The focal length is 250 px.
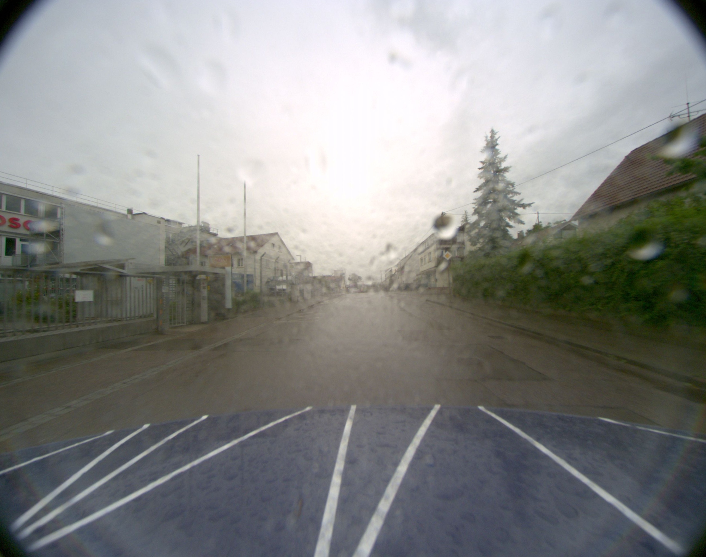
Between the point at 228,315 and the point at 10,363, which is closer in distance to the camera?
the point at 10,363

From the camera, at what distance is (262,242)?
40.9m

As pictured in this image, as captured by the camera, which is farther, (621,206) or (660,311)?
(621,206)

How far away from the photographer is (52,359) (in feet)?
21.5

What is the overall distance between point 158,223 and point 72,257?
581 inches

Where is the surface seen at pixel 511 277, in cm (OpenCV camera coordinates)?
(682, -17, 1077)

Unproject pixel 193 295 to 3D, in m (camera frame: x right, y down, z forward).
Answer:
(-7.19, 0.65, 11.09)

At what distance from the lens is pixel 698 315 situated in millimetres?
4917

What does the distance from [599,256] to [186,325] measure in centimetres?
1378

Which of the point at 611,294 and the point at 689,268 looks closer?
the point at 689,268

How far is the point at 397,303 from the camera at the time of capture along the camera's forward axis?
17338 mm

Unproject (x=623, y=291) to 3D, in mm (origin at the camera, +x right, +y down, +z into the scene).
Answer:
(6627, 260, 6097)

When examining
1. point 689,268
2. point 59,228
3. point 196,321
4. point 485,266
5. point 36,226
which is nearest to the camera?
point 689,268

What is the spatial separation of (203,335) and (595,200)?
80.9 ft

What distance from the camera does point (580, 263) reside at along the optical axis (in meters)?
7.08

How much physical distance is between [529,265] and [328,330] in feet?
25.8

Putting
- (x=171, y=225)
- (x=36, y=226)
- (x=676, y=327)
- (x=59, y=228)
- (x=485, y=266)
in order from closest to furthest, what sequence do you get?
(x=676, y=327), (x=485, y=266), (x=36, y=226), (x=59, y=228), (x=171, y=225)

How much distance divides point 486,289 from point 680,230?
8334mm

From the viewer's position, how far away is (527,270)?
31.0 ft

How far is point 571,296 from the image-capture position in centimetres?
789

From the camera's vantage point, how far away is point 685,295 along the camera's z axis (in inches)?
197

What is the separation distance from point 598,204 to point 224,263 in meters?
23.1

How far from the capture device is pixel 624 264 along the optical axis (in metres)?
5.97
